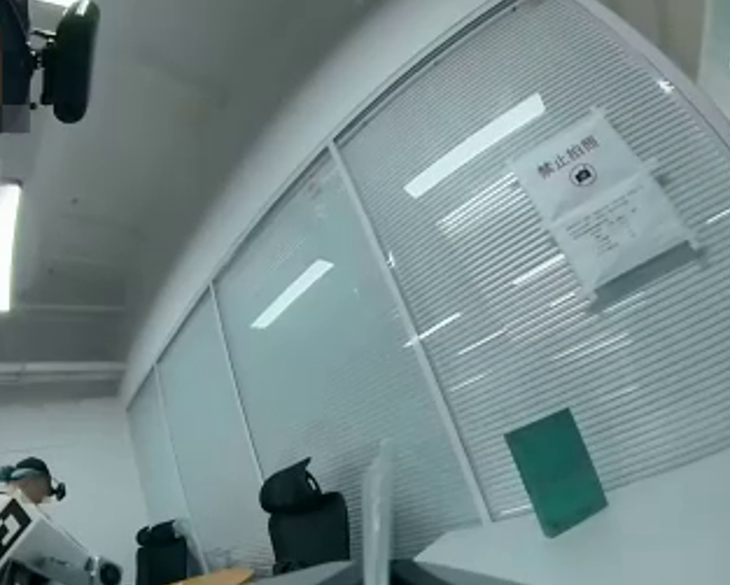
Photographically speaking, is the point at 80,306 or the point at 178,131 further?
the point at 80,306

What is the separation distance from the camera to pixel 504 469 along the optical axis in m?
0.890

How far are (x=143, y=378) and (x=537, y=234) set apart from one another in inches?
126.47

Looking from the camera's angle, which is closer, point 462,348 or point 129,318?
point 462,348

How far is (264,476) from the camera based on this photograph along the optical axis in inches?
62.49

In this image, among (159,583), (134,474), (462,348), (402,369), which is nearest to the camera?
(462,348)

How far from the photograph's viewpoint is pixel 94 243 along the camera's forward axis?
2871 millimetres

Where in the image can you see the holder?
(376, 572)

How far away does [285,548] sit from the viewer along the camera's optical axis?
107.1cm

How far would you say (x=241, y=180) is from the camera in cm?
206.9

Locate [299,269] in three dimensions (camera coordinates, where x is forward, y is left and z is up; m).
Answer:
(1.619, 0.294, 0.109)

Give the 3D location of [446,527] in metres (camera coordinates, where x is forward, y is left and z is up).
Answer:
(0.954, -0.267, -0.763)

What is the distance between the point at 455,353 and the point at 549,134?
0.747 meters

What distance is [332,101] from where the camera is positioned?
5.494 feet

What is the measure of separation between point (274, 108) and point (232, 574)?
2.585 meters

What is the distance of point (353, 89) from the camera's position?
1596 millimetres

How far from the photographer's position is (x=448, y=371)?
107.4 cm

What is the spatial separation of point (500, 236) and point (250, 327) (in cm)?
130.1
